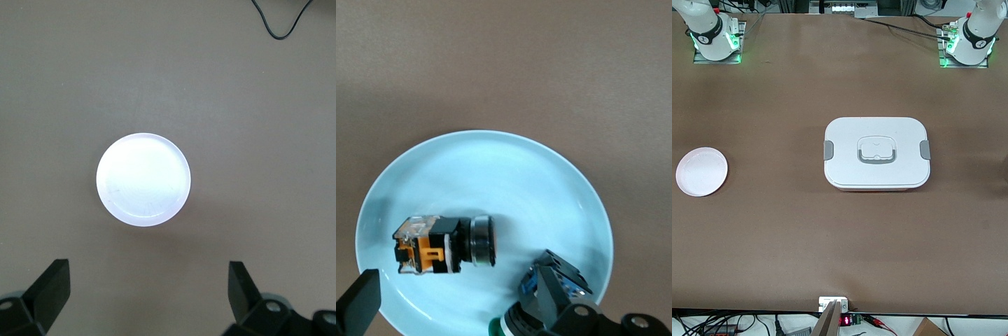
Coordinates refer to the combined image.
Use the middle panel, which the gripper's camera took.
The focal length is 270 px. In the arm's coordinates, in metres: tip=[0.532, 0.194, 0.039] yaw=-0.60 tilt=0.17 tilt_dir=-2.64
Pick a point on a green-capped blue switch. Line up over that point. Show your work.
Green-capped blue switch: pixel (528, 283)
Where the gripper would land: (463, 258)
Gap right in the picture: about 0.045 m
Gap up in the picture: about -0.029 m
Picture right, in the arm's axes = (cos(yaw), sin(yaw)) = (cos(-0.60), sin(-0.60)) = (0.825, -0.565)
Picture up, in the arm's axes = (-sin(yaw), cos(yaw)) = (0.565, 0.825)
Move = gap right * picture right + gap up * picture up = 0.045 * (0.825, -0.565) + (-0.029) * (0.565, 0.825) = (0.021, -0.049) m
Target = tip + move = (0.532, 0.194) + (0.021, -0.049) = (0.553, 0.145) m
Distance to move = sqrt(0.021^2 + (-0.049)^2) = 0.053 m
Lined up before moving (within 0.02 m)? 0.053 >= 0.02, so no
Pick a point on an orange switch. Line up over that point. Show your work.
Orange switch: pixel (442, 245)
Where the gripper would land: (463, 258)
Gap right in the picture: about -0.013 m
Gap up in the picture: about 0.012 m
Picture right, in the arm's axes = (cos(yaw), sin(yaw)) = (cos(-0.60), sin(-0.60)) = (0.825, -0.565)
Picture up, in the arm's axes = (-sin(yaw), cos(yaw)) = (0.565, 0.825)
Move = gap right * picture right + gap up * picture up = -0.013 * (0.825, -0.565) + 0.012 * (0.565, 0.825) = (-0.004, 0.017) m
Target = tip + move = (0.532, 0.194) + (-0.004, 0.017) = (0.528, 0.211) m
Distance to move = sqrt((-0.004)^2 + 0.017^2) = 0.017 m
Lined up before moving (within 0.02 m)? 0.017 < 0.02, so yes
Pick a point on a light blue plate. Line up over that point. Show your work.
Light blue plate: pixel (482, 157)
Where the gripper would land: (463, 258)
Gap right in the picture: about 0.012 m
Gap up in the picture: about 0.063 m
Picture right, in the arm's axes = (cos(yaw), sin(yaw)) = (cos(-0.60), sin(-0.60)) = (0.825, -0.565)
Picture up, in the arm's axes = (-sin(yaw), cos(yaw)) = (0.565, 0.825)
Move = gap right * picture right + gap up * picture up = 0.012 * (0.825, -0.565) + 0.063 * (0.565, 0.825) = (0.045, 0.045) m
Target = tip + move = (0.532, 0.194) + (0.045, 0.045) = (0.577, 0.239) m
Distance to move = sqrt(0.045^2 + 0.045^2) = 0.064 m
Lined up before moving (within 0.02 m)? 0.064 >= 0.02, so no
